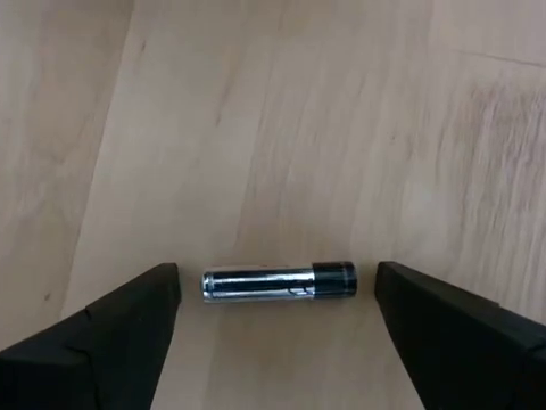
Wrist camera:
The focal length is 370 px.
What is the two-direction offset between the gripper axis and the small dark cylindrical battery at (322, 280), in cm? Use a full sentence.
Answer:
The gripper is lined up with the small dark cylindrical battery once it moves 1.2 cm to the right and 0.0 cm down.
